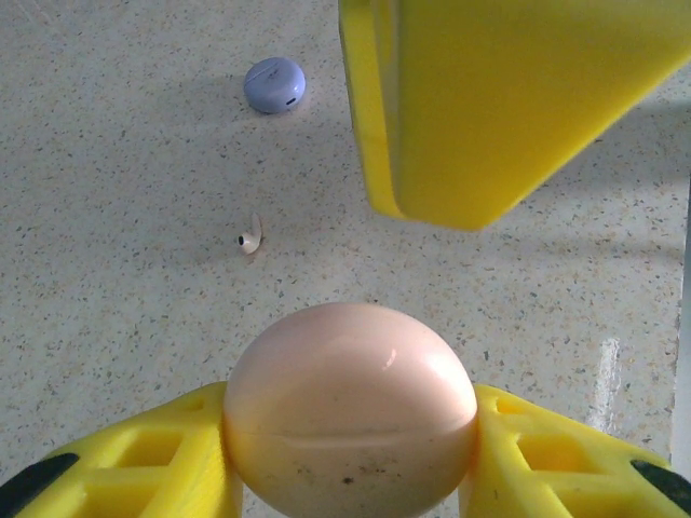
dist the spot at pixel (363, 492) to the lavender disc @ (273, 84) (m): 0.314
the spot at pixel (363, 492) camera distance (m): 0.072
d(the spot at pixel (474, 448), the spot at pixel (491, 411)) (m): 0.007
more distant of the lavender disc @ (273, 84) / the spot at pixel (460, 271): lavender disc @ (273, 84)
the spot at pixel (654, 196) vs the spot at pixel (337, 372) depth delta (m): 0.202
